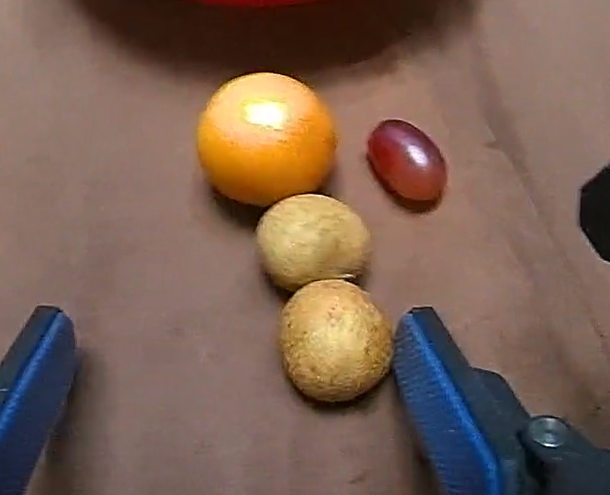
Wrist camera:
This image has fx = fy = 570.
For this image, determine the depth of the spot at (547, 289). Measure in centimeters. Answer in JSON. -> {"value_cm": 15.0}
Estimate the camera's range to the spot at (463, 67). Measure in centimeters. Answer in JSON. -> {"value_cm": 19.3}
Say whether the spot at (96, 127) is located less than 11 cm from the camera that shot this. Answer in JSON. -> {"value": false}
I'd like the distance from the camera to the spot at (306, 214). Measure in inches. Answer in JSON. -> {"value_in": 5.3}
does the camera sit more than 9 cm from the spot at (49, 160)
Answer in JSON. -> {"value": true}
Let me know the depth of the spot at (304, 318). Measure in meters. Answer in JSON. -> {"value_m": 0.123}
